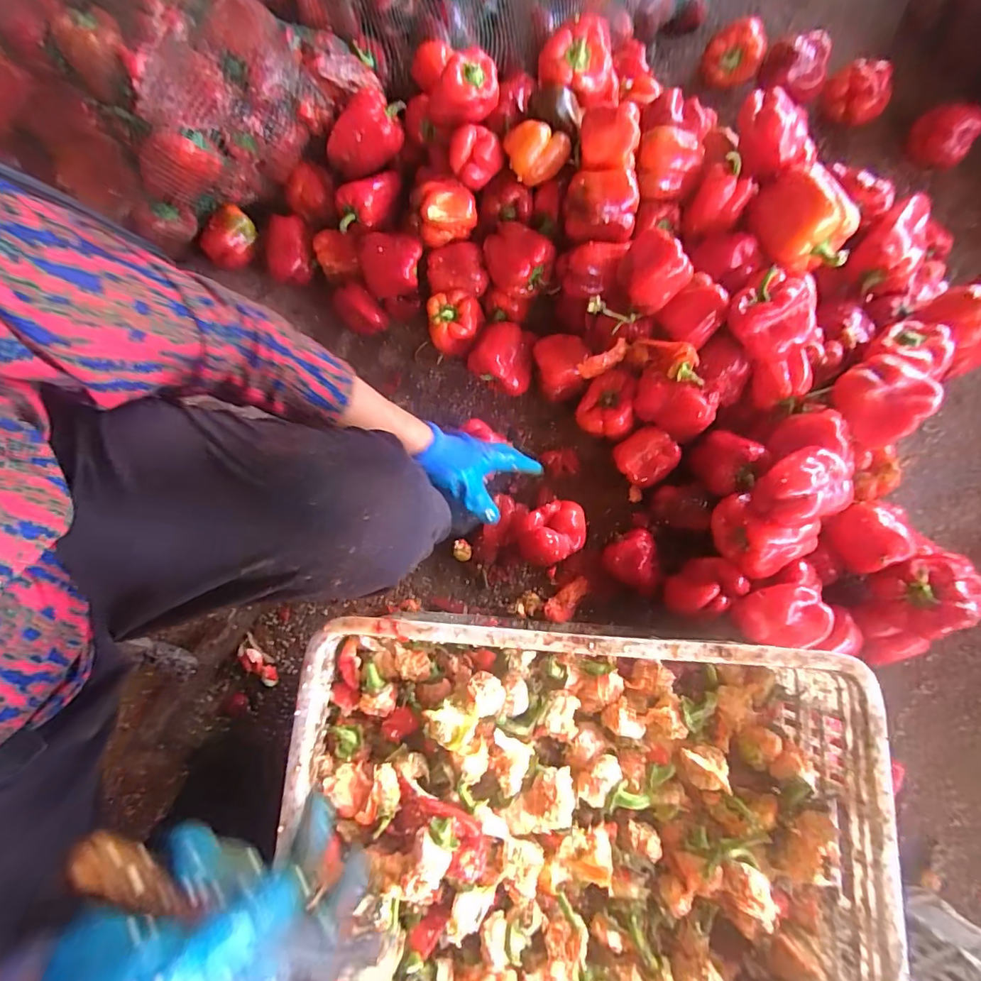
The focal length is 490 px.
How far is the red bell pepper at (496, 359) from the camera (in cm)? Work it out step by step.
Edges: (508, 321), (509, 396)
Physical size ~ 11.4 cm
Size in the image = sqrt((509 - 508)**2 + (396 - 321)**2) = 75 px
Distance = focal length * physical size / size in the image = 490 * 11.4 / 75 = 74.5 cm
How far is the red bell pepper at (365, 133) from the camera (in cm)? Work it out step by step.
Edges: (365, 87), (365, 177)
Physical size ~ 13.9 cm
Size in the image = 177 - 87 = 90 px
Distance = focal length * physical size / size in the image = 490 * 13.9 / 90 = 75.7 cm
